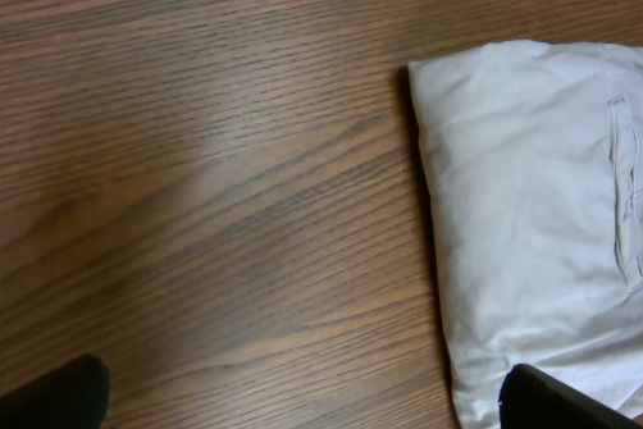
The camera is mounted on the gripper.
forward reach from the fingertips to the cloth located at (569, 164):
9.3 in
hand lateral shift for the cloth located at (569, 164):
7.8 in to the right
